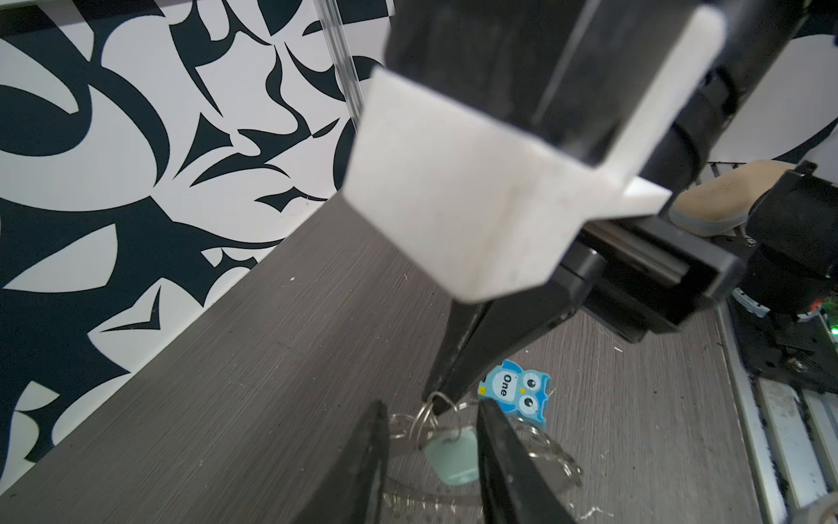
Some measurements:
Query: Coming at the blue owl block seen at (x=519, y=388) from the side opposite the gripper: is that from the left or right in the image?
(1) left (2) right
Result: 2
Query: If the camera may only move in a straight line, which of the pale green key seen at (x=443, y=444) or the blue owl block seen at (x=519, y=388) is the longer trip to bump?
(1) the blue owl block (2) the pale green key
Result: 1
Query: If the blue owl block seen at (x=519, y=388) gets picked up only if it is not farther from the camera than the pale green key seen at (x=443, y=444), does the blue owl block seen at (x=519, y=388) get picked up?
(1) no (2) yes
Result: 1
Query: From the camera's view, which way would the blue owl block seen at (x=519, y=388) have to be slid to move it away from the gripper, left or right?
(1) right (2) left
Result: 1
